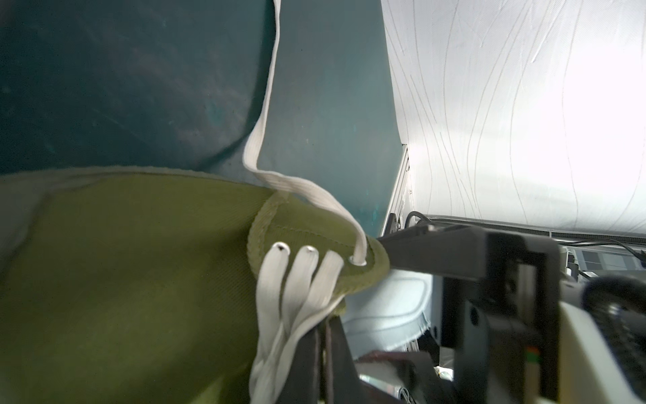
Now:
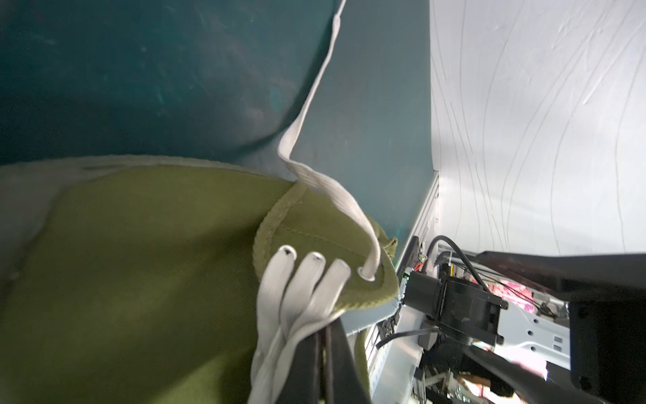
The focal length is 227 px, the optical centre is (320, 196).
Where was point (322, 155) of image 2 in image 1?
[282, 161]
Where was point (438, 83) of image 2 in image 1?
[396, 56]
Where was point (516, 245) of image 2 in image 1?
[484, 203]
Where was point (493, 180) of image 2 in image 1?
[458, 146]
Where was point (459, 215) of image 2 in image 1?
[430, 184]
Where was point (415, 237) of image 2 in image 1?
[392, 214]
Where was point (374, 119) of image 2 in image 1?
[334, 108]
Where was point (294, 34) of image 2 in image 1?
[224, 32]
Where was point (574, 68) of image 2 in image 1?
[521, 27]
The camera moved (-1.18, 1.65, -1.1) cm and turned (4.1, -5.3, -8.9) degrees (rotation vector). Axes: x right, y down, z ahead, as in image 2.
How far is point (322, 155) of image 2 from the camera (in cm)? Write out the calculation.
Same point in image 1: (282, 161)
Lens distortion: small
Corrected for the turn = (282, 161) rotated by (-4.1, 5.3, 8.9) degrees = (308, 174)
Shift in y = 174 - 155 = 19 px
Pixels from centre = 174 - 196 = -22 px
Depth = (focal length * move down - pixels from centre * move ahead) / shift = (227 * 1.65 - (-22) * (-1.1)) / 19 = (374.55 - 24.2) / 19 = 350.35 / 19 = 18.4 cm
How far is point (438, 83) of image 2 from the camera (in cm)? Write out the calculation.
Same point in image 1: (396, 56)
Lens distortion: small, but non-square pixels can throw off triangulation
Depth by eye: about 45.7 cm
